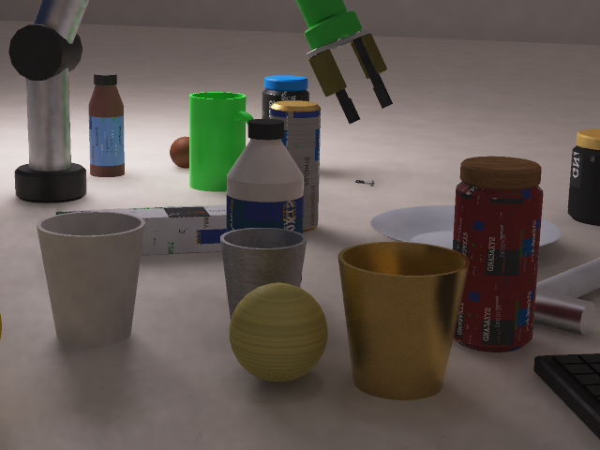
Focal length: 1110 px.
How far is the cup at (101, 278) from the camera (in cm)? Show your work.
Real size ≈ 6.6 cm
Edges: (46, 278), (137, 278)
Apparent size = 137 − 46 = 91 px
Depth = focal length × real size ÷ apparent size = 1110 × 6.6 ÷ 91 = 80.5 cm
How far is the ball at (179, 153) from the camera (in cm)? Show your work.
Real size ≈ 3.8 cm
Edges: (179, 138), (179, 166)
Apparent size = 166 − 138 = 28 px
Depth = focal length × real size ÷ apparent size = 1110 × 3.8 ÷ 28 = 150.6 cm
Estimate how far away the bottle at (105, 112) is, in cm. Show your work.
Real size ≈ 13.2 cm
Edges: (105, 73), (107, 176)
Apparent size = √((107 − 105)² + (176 − 73)²) = 103 px
Depth = focal length × real size ÷ apparent size = 1110 × 13.2 ÷ 103 = 142.3 cm
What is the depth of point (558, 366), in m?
0.765
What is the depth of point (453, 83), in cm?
256.9
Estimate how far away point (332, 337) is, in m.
0.855
